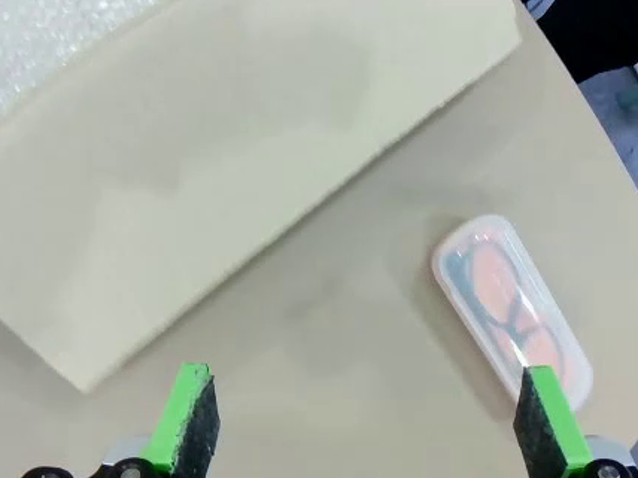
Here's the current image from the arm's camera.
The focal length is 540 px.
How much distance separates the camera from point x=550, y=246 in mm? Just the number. 374
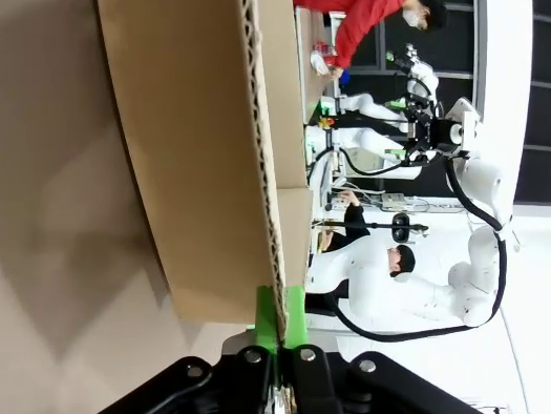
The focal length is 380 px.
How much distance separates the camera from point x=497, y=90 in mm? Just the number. 4026
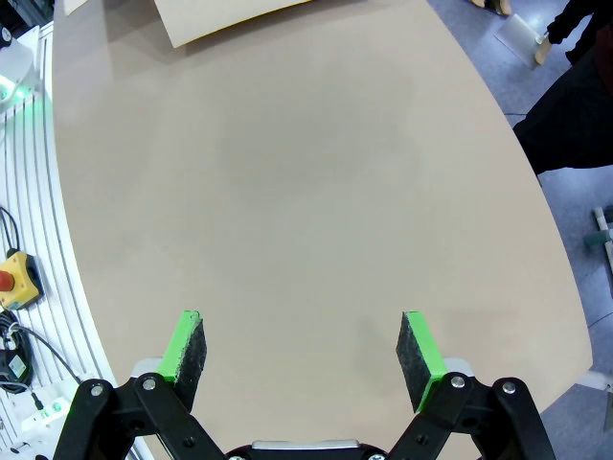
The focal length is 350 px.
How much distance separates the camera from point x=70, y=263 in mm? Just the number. 499
